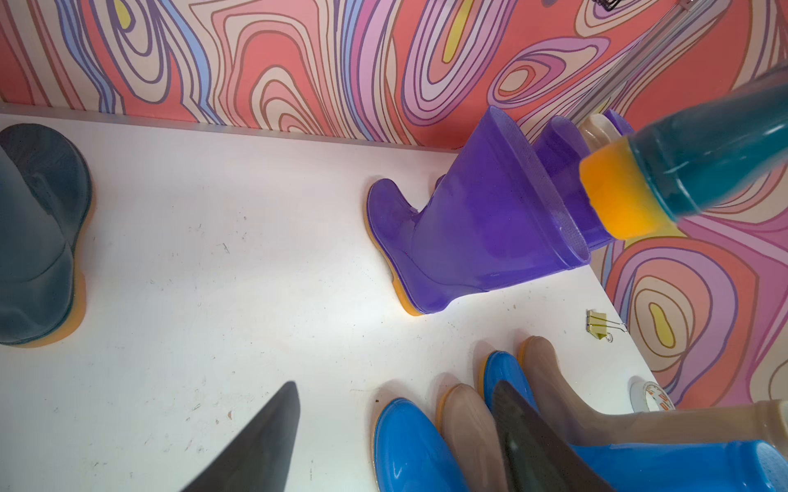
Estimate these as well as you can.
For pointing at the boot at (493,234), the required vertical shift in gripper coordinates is down.
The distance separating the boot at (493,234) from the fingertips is 217 millimetres.
